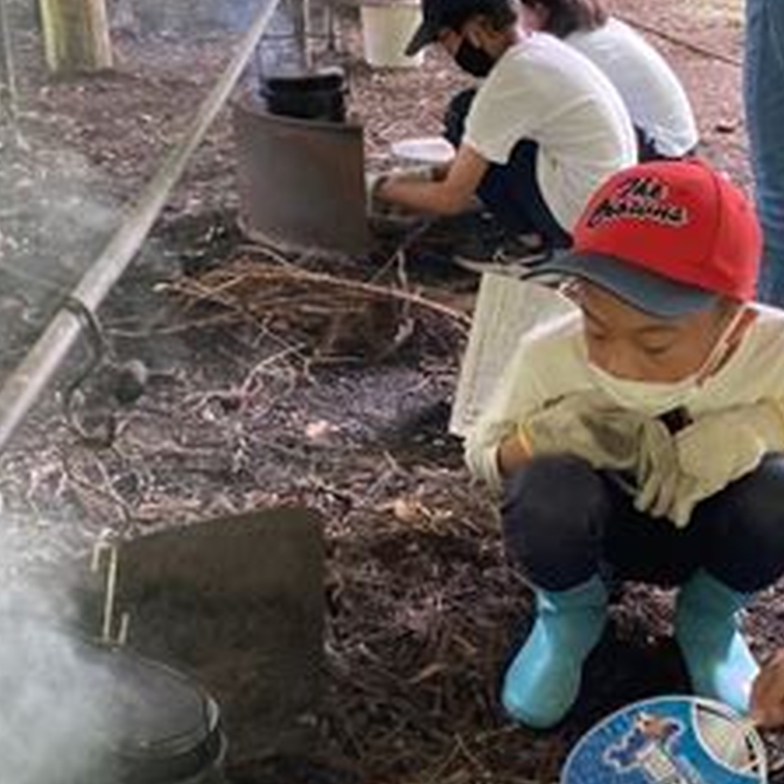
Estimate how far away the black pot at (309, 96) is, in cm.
466.4
